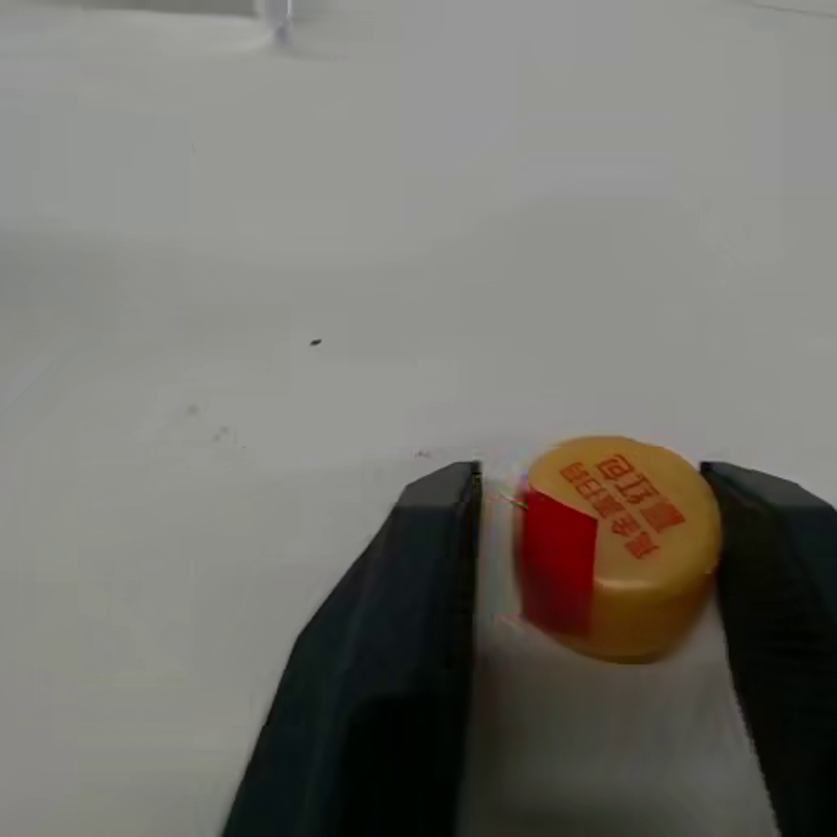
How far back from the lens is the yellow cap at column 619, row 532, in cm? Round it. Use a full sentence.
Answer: Seen from the camera, the yellow cap at column 619, row 532 lies at a depth of 9 centimetres.
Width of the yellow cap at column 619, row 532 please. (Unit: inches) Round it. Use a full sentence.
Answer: For the yellow cap at column 619, row 532, the width is 1 inch.
